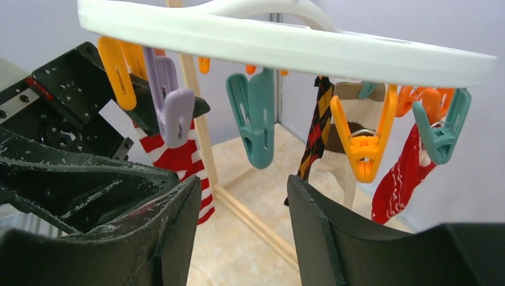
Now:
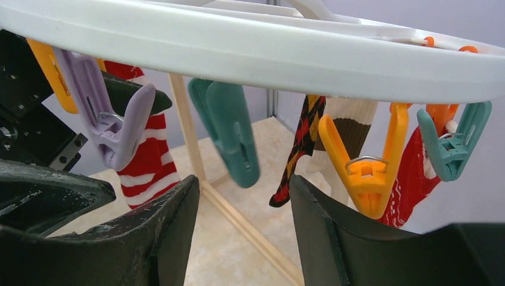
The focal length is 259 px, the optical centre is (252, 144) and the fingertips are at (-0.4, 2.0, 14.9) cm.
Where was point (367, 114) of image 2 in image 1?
[370, 115]
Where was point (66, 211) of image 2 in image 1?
[138, 198]
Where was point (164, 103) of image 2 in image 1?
[203, 109]
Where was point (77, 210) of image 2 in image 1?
[148, 197]
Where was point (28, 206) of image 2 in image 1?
[108, 194]
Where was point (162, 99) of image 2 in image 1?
[201, 105]
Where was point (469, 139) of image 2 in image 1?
[456, 126]
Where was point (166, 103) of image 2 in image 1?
[204, 109]
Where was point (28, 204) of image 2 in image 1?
[110, 192]
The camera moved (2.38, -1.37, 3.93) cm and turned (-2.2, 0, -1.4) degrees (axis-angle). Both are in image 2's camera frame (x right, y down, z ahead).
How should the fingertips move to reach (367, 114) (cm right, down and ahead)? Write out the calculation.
In image 1: (370, 115)
Lens distortion: small
Corrected for the turn = (370, 115) rotated by (2.2, 0, 1.4) degrees = (371, 108)
Disparity in y = 108 − 114 = -6 px, too small to triangulate
Estimated depth ≈ 34.6 cm
Right of the camera = (x − centre x) × depth / focal length = (367 − 252) × 34.6 / 259 = 15.4 cm
Down from the camera = (y − centre y) × depth / focal length = (114 − 144) × 34.6 / 259 = -4.0 cm
From the fingertips = (right, down, depth) − fingertips = (15.4, -4.0, 34.6) − (-0.4, 2.0, 14.9) = (15.8, -6.0, 19.7) cm
Is that point where the fingertips would close? no
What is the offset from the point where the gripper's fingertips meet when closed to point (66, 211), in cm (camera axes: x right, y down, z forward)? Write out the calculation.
In image 1: (138, 198)
Lens distortion: small
Corrected for the turn = (138, 198) rotated by (2.2, 0, 1.4) degrees = (138, 185)
Disparity in x = 138 − 66 = 72 px
Pixels from centre = 138 − 252 = -114 px
Depth = (focal length × move right − pixels from centre × move ahead) / disparity = (259 × 2.38 − (-114) × 3.93) / 72 = (616.42 − (-448.02)) / 72 = 1064.44 / 72 = 14.8 cm
Right of the camera ≈ -10.9 cm
Down from the camera ≈ 3.8 cm
From the fingertips = (right, down, depth) − fingertips = (-10.9, 3.8, 14.8) − (-0.4, 2.0, 14.9) = (-10.5, 1.8, -0.1) cm
Is that point where the fingertips would close? no
